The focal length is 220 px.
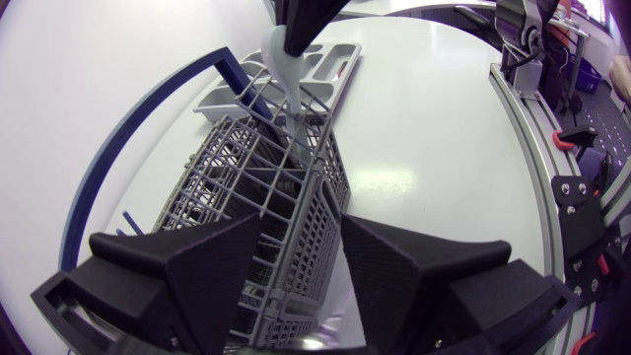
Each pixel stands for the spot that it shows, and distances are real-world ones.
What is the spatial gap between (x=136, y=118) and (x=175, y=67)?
741 millimetres

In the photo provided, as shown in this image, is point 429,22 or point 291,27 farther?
point 429,22

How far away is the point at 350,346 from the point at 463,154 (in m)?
0.270

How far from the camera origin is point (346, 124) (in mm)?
359

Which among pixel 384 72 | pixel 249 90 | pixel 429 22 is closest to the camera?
pixel 249 90

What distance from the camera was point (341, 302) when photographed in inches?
7.55

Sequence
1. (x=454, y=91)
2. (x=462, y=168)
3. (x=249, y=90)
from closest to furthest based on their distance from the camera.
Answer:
1. (x=249, y=90)
2. (x=462, y=168)
3. (x=454, y=91)

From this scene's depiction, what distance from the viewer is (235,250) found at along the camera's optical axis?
78mm

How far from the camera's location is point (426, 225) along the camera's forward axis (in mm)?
213

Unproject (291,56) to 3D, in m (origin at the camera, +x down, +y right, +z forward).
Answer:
(-0.066, -0.009, 0.130)

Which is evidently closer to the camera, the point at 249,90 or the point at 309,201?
the point at 309,201

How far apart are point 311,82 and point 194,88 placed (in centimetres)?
55.2

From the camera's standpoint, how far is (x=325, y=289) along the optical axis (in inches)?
7.62

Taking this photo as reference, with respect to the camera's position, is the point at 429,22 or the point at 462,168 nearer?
the point at 462,168

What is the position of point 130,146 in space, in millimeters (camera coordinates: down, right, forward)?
(-44, -530, 523)

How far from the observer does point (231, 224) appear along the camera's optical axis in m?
0.079

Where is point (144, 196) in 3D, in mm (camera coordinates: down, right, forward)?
(86, -389, 432)

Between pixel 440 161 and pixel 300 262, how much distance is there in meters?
0.227

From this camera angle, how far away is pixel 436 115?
12.13 inches

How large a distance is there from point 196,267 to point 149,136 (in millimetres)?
720

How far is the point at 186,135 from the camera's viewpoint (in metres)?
0.539

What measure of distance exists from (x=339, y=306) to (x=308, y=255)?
94 millimetres

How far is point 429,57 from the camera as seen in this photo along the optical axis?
42.3 cm
